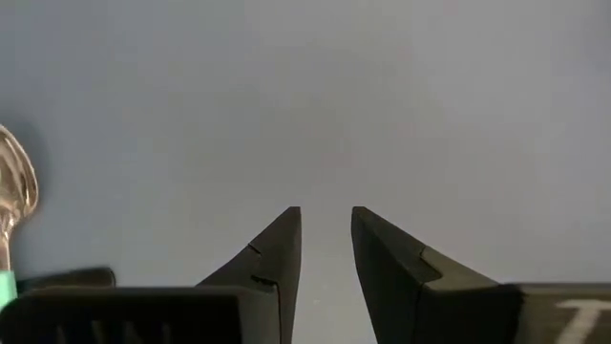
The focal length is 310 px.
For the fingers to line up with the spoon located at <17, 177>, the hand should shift 156 millimeters to the left.
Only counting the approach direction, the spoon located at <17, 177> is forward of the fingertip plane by 48 millimeters.
